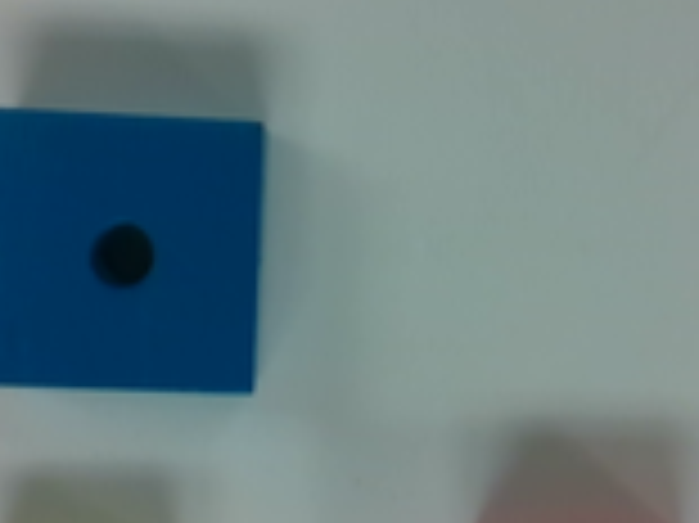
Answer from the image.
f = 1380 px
[request] Distance from the surface at 638,173 to the surface at 547,114? Say it as you would aloud.
[reply] thirty millimetres
[request] Find the distance between the surface at 29,123 and the camera. Say it as you would aloud.
[reply] three hundred fifty-two millimetres
[request] Estimate depth: the surface at 547,114. Say it as you would aloud.
[reply] three hundred eighty-two millimetres
[request] I'd like the distance from the camera to the surface at 340,128. Say it as you would aloud.
[reply] three hundred eighty-one millimetres
[request] What's the z-distance of the surface at 83,101 from the camera? Say it as you would aloud.
[reply] three hundred eighty millimetres
[request] Can you tell how far the surface at 295,128 is from the camera? Say it as you would aloud.
[reply] three hundred eighty-one millimetres
